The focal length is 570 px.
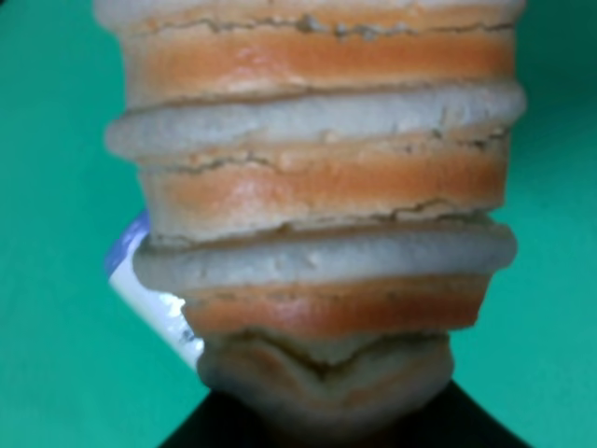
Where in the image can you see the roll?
(317, 187)

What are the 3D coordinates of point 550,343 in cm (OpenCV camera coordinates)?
(12.9, 6.2, 29.2)

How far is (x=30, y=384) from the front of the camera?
320 millimetres

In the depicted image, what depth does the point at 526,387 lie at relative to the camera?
0.295 m

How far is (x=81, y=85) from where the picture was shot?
0.298 metres

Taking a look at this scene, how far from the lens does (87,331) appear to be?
313 mm

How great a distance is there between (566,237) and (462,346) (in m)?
0.076

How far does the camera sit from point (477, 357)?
0.970 ft

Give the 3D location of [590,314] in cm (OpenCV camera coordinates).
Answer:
(14.8, 4.7, 28.8)

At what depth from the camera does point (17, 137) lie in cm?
30.5

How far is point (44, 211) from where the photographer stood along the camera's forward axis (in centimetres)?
30.8

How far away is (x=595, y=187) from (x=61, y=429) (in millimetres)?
312

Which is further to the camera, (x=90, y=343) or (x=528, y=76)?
(x=90, y=343)

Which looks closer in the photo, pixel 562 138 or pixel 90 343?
pixel 562 138

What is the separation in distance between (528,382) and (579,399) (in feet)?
0.089

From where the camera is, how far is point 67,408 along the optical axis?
1.047ft

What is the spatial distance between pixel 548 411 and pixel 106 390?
0.771 feet
